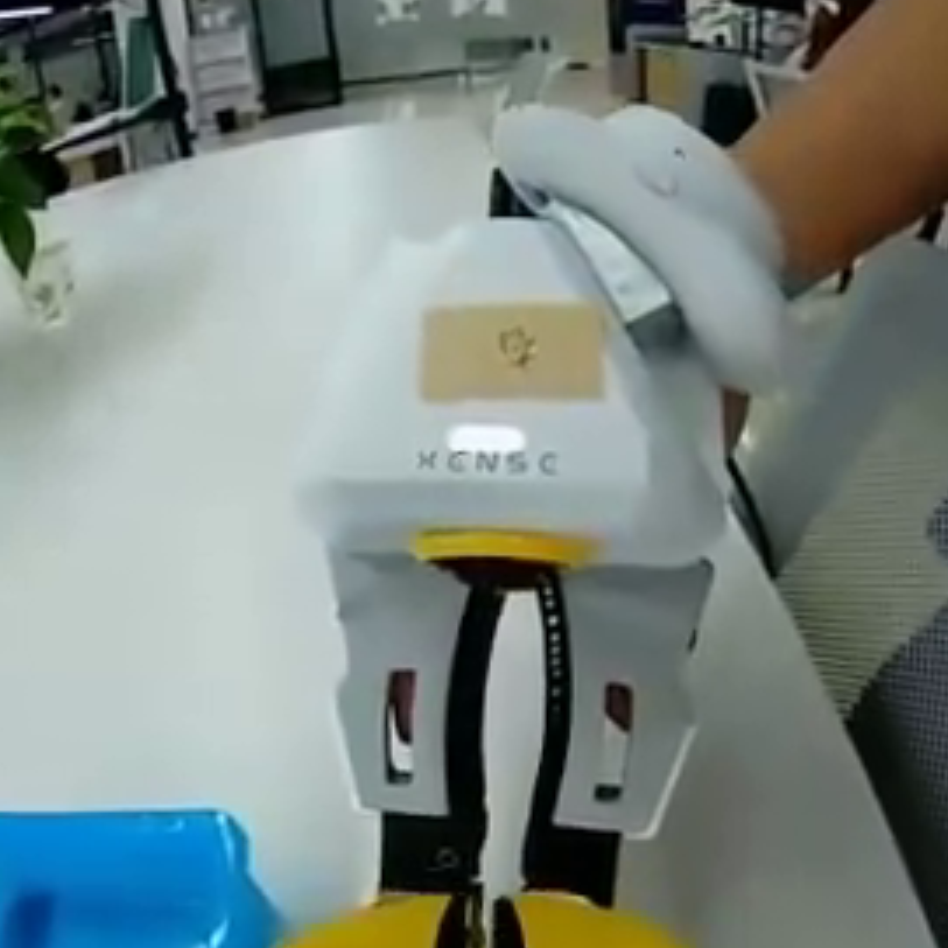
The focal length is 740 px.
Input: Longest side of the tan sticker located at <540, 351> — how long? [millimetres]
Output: Around 25 mm
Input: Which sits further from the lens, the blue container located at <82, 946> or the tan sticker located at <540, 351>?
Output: The blue container
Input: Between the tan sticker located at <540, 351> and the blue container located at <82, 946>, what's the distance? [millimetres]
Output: Around 247 mm
